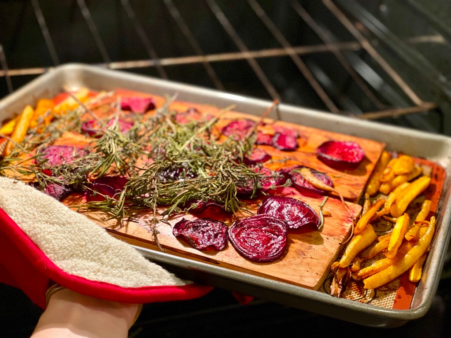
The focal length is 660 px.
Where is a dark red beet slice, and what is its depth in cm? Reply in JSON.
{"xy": [290, 211], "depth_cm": 65.2}
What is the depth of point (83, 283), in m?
0.59
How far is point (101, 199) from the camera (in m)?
0.67
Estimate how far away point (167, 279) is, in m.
0.62
